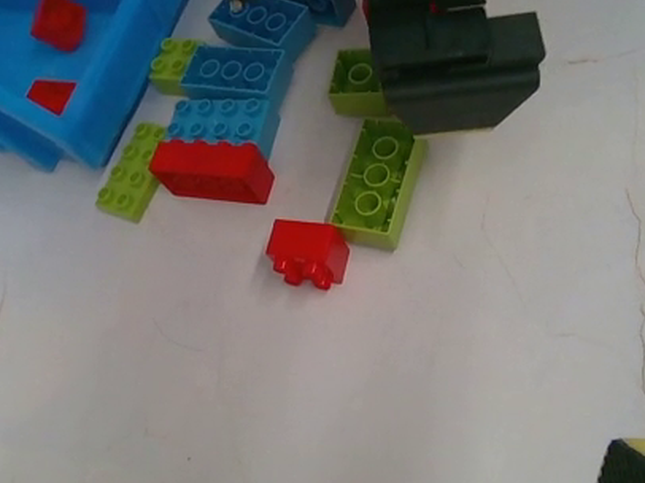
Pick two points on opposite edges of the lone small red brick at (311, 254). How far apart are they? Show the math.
Actual size ≈ 4.2 cm
Opposite edges: (266, 247), (349, 260)
Size in pixels = sqrt((349 - 266)^2 + (260 - 247)^2) = 84 px
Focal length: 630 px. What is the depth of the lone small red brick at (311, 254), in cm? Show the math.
Distance from the camera = focal length * actual size / size in pixels = 630 * 4.2 / 84 = 31.5 cm
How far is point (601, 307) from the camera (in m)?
0.269
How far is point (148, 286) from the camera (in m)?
0.359
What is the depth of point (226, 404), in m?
0.312
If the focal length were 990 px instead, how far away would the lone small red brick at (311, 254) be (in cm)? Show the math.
Distance from the camera = focal length * actual size / size in pixels = 990 * 4.2 / 84 = 49.5 cm
